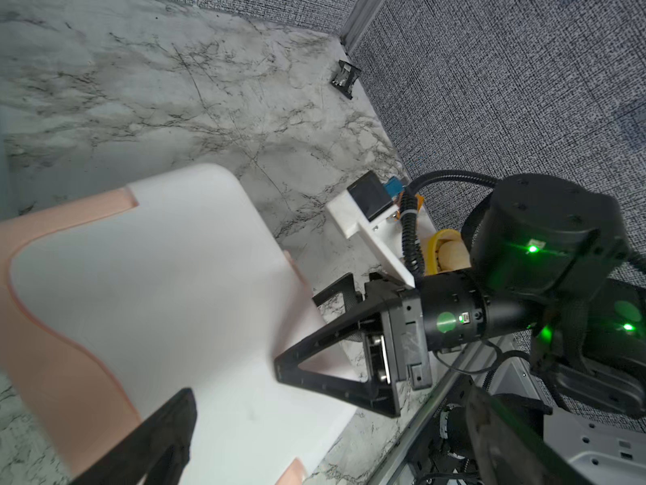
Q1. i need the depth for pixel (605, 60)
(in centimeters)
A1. 41.3 centimeters

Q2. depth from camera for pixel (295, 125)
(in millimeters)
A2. 473 millimeters

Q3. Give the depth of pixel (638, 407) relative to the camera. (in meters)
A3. 0.146 meters

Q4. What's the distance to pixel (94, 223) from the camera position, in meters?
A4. 0.162 meters

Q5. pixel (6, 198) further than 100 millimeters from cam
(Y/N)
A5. Y

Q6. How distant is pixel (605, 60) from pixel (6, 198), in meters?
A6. 0.768 meters

